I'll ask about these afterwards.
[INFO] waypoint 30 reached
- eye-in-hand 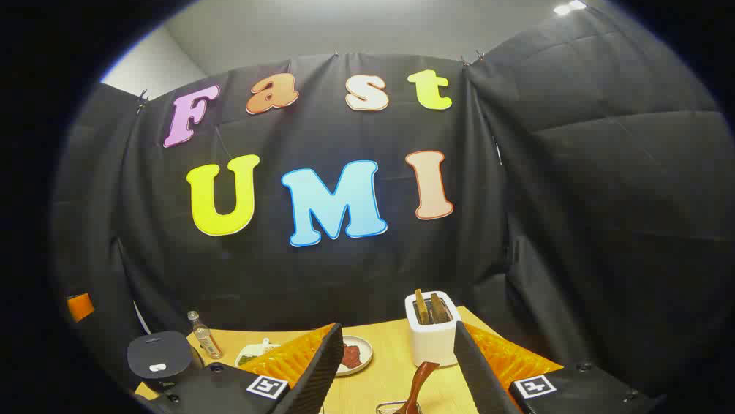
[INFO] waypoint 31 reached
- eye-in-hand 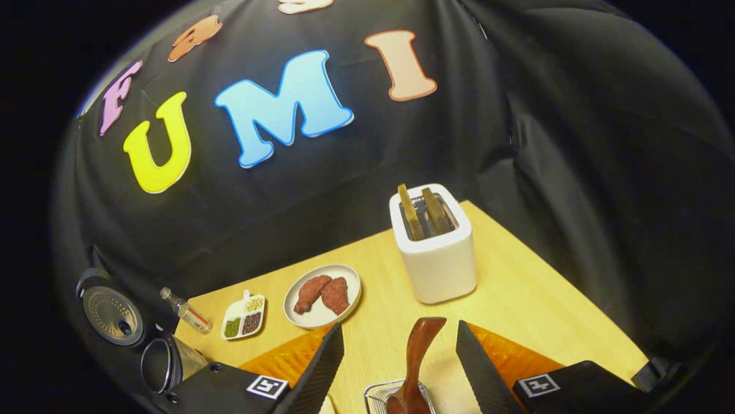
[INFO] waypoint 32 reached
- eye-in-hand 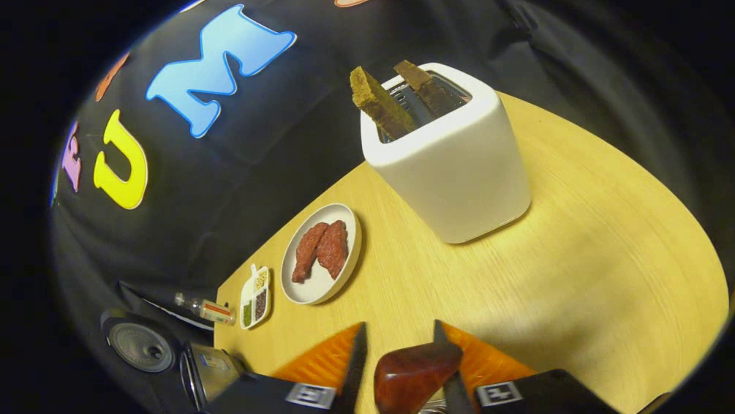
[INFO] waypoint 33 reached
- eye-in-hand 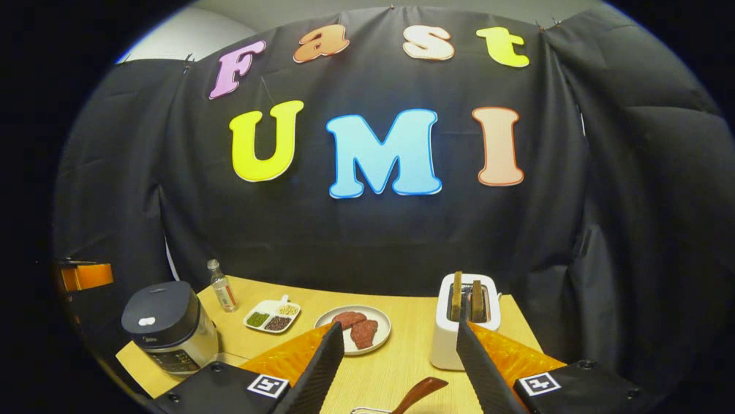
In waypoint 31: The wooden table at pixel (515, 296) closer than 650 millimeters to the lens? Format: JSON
{"answer": true}
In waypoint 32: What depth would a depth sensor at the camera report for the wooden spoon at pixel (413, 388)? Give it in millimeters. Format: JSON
{"answer_mm": 56}
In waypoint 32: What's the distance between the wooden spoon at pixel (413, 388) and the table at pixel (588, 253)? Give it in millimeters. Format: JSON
{"answer_mm": 217}
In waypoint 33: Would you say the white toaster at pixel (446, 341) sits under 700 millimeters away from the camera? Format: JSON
{"answer": true}
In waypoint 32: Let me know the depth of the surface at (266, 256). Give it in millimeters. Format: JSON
{"answer_mm": 594}
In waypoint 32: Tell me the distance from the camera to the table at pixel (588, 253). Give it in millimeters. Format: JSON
{"answer_mm": 147}
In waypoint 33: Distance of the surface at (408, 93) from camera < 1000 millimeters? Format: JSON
{"answer": true}
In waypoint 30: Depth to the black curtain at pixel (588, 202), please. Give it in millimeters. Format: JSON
{"answer_mm": 475}
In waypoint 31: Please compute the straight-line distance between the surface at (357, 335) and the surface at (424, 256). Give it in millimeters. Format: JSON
{"answer_mm": 221}
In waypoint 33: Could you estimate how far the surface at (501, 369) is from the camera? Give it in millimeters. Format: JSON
{"answer_mm": 66}
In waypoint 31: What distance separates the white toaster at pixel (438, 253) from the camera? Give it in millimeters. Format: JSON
{"answer_mm": 323}
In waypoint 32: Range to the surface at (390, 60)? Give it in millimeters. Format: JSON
{"answer_mm": 443}
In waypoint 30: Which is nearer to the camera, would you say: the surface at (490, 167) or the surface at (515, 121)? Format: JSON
{"answer": "surface at (515, 121)"}
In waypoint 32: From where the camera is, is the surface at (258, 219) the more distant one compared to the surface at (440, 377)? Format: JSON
{"answer": true}
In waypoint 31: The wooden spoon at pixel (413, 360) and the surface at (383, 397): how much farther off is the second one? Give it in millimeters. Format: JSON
{"answer_mm": 52}
